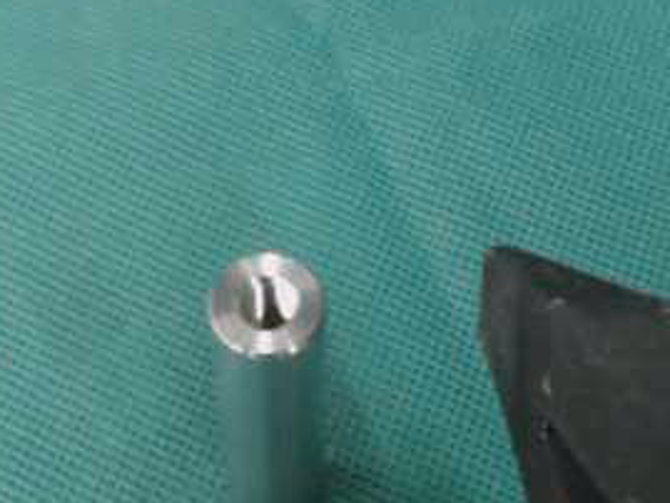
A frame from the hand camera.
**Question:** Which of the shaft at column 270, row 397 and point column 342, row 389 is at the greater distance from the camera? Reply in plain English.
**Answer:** Out of the shaft at column 270, row 397 and point column 342, row 389, the one further from the camera is point column 342, row 389.

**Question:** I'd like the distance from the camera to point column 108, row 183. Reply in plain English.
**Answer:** The depth of point column 108, row 183 is 22.4 cm.

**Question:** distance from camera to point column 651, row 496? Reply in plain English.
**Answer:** The z-distance from the camera to point column 651, row 496 is 11.3 cm.

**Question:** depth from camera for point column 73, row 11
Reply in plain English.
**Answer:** The distance between the lens and point column 73, row 11 is 24.0 cm.

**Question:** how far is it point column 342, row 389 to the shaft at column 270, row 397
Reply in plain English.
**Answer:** The distance separating point column 342, row 389 and the shaft at column 270, row 397 is roughly 4.4 cm.

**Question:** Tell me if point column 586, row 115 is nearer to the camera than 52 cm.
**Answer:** yes

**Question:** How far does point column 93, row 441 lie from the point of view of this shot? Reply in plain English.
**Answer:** Measured from the camera, point column 93, row 441 is 20.3 cm away.

